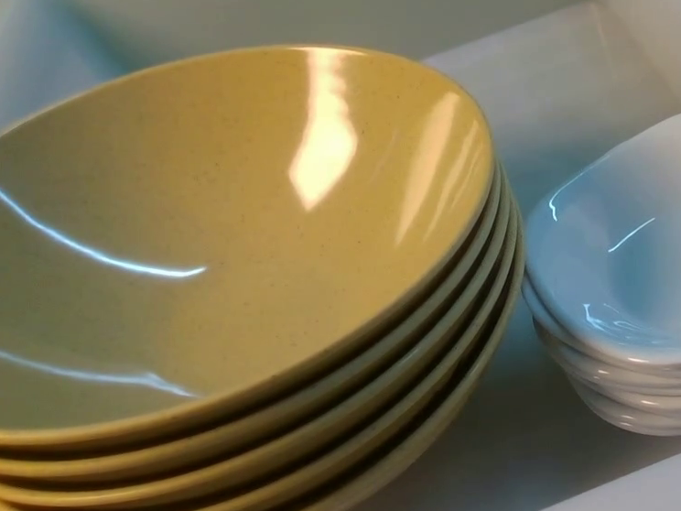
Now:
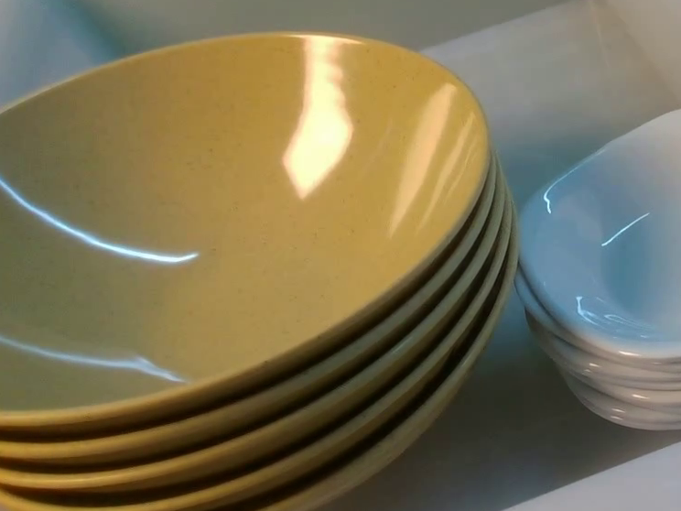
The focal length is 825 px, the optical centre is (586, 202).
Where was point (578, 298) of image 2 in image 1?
[586, 306]
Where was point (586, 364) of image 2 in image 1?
[595, 371]
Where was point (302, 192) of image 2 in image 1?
[308, 204]
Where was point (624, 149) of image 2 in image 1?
[629, 154]
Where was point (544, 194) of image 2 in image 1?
[549, 201]
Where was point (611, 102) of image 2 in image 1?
[615, 106]
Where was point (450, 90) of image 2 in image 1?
[453, 99]
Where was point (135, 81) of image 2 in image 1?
[140, 97]
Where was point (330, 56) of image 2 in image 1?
[334, 68]
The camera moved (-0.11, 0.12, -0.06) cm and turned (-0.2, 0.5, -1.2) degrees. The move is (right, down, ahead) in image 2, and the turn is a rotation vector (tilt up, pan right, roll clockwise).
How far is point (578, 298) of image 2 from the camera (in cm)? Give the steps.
Same point in image 1: (586, 306)
Lens distortion: small
Corrected for the turn = (586, 306) rotated by (0.2, -0.5, 1.2) degrees = (577, 303)
Shift in y = 303 − 298 = 5 px, too small to triangulate
Estimated depth ≈ 31.8 cm
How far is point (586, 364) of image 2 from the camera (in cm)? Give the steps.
Same point in image 1: (595, 371)
Lens distortion: small
Corrected for the turn = (595, 371) rotated by (0.2, -0.5, 1.2) degrees = (584, 368)
Shift in y = 368 − 364 = 4 px, too small to triangulate
Estimated depth ≈ 30.5 cm
